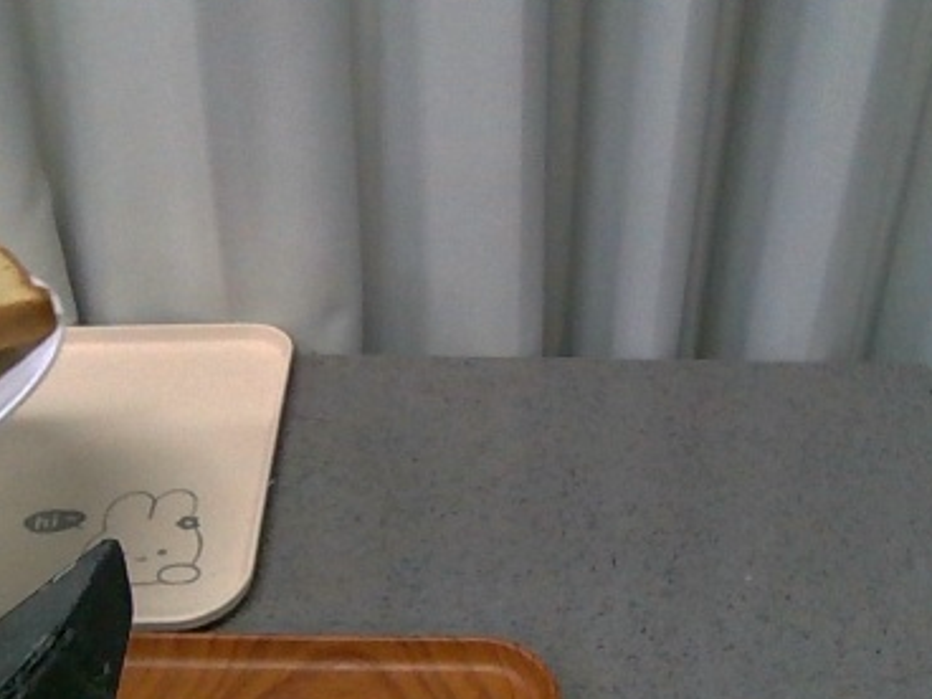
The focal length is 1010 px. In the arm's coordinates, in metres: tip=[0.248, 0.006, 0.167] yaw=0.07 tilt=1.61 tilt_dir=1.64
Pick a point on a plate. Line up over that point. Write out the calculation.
Plate: pixel (3, 378)
Going straight down, the gripper lands: below the picture
Gap right in the picture ≈ -0.181 m
Gap up in the picture ≈ 0.255 m
Picture right, in the arm's axes = (cos(yaw), sin(yaw)) = (cos(0.07), sin(0.07)) = (0.998, 0.070)
Picture up, in the arm's axes = (-sin(yaw), cos(yaw)) = (-0.070, 0.998)
Move = gap right × picture right + gap up × picture up = -0.181 × (0.998, 0.070) + 0.255 × (-0.070, 0.998) = (-0.198, 0.242) m
New position = tip + move = (0.248, 0.006) + (-0.198, 0.242) = (0.050, 0.248) m
Distance to move = √((-0.198)² + 0.242²) = 0.313 m
Lined up before moving (within 0.02 m)? 0.313 ≥ 0.02, so no
